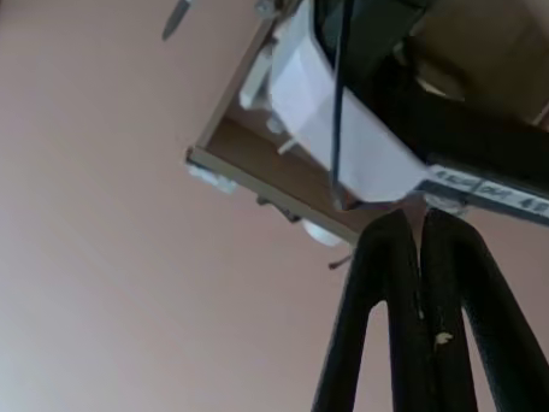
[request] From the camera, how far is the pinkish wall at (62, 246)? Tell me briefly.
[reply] Looks like 172cm.
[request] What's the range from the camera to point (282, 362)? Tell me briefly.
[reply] Looks like 180cm.
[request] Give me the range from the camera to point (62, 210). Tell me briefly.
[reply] Estimated at 168cm.
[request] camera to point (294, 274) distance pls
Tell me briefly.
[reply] Around 169cm.
